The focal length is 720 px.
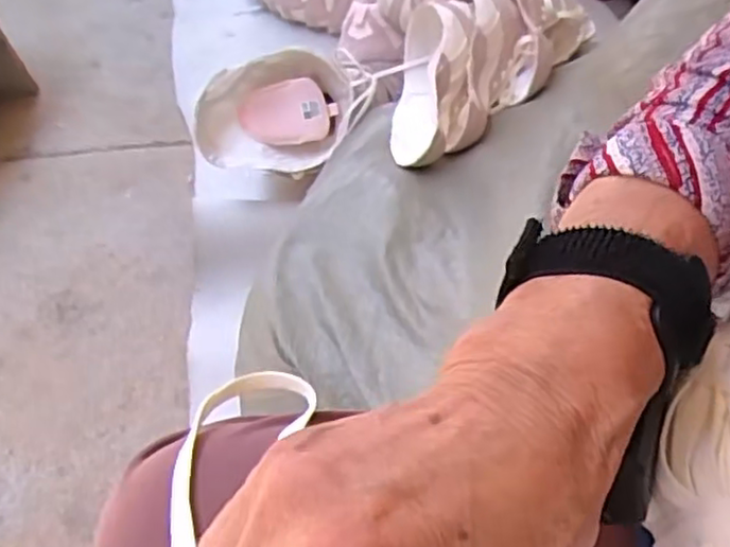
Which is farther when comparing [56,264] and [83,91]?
[83,91]

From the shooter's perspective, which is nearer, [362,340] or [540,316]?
[540,316]

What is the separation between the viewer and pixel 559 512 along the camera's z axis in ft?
0.54

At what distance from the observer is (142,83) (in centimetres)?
141.1

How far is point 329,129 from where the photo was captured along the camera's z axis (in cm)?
98.4

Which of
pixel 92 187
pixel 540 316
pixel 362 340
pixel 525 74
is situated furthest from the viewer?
pixel 92 187

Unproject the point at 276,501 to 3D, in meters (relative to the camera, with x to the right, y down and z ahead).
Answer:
(-0.019, 0.050, 0.157)

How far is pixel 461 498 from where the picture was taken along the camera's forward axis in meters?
0.16

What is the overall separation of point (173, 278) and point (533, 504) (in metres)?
0.89

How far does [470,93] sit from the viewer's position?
773mm

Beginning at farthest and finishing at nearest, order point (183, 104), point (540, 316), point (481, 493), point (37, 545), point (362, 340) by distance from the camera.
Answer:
point (183, 104), point (37, 545), point (362, 340), point (540, 316), point (481, 493)

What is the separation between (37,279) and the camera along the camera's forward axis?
40.29 inches

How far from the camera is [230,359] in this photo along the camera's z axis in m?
0.87

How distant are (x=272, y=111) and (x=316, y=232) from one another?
294 millimetres

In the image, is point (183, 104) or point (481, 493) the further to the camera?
point (183, 104)

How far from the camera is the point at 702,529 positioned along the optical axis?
223 mm

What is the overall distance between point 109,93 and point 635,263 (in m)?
1.33

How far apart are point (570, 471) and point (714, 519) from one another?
8.6cm

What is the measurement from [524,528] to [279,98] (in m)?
0.86

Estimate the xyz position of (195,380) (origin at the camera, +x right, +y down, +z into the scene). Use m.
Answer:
(-0.199, 0.126, 0.857)

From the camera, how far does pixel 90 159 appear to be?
1210mm

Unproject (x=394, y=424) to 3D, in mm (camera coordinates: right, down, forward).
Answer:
(7, 38, 178)

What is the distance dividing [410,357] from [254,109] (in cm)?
47.9
